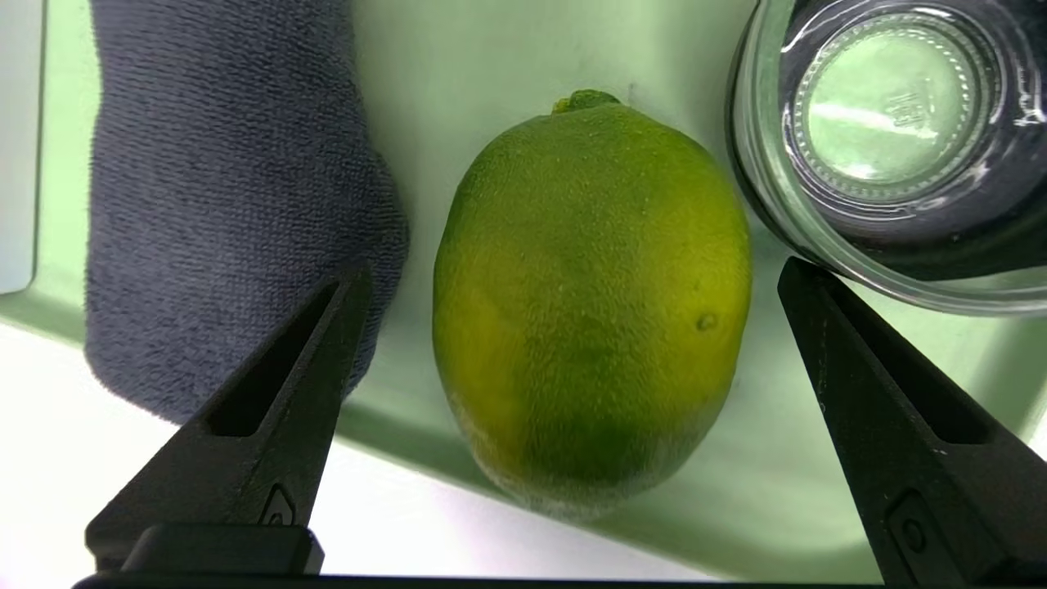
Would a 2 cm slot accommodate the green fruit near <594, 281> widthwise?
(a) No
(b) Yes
a
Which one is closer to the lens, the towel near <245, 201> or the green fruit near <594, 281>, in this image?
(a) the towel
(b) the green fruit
b
